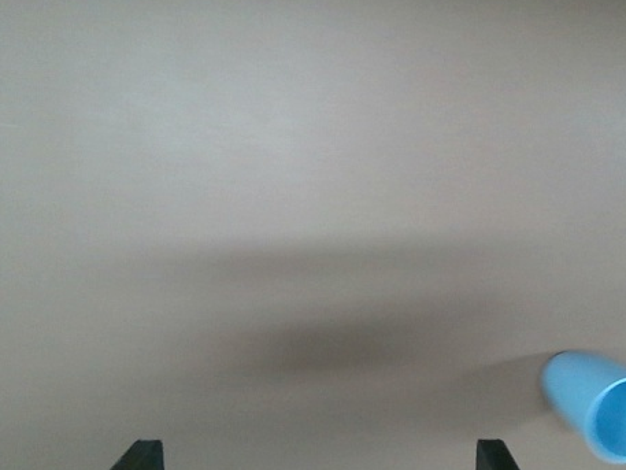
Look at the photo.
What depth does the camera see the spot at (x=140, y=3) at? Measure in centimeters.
Maybe 45.2 cm.
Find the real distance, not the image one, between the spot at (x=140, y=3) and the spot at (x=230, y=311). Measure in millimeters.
Looks like 271 mm.
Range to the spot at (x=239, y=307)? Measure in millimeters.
The camera is 486 mm from the spot at (x=239, y=307).
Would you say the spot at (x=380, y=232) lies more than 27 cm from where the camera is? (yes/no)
Yes
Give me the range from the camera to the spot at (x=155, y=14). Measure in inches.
I'd say 17.9 in.
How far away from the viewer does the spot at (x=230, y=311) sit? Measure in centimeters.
Its depth is about 48.6 cm.
